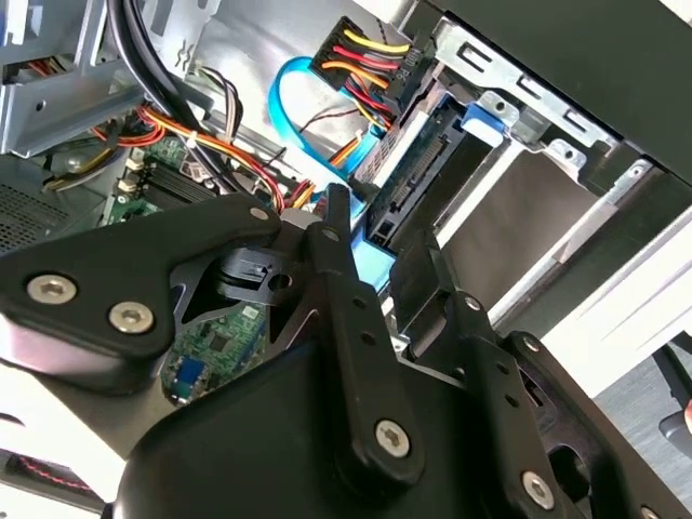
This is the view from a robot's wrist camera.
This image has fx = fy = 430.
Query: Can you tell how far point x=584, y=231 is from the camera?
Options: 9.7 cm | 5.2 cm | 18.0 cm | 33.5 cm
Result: 18.0 cm
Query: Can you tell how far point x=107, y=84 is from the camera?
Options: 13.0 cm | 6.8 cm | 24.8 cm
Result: 24.8 cm
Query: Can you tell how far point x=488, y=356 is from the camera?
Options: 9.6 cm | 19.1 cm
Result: 9.6 cm
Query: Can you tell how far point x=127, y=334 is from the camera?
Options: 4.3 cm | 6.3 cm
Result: 6.3 cm
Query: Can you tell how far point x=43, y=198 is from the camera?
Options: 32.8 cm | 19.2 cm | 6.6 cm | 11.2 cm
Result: 32.8 cm
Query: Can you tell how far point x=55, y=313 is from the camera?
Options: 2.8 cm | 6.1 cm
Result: 6.1 cm
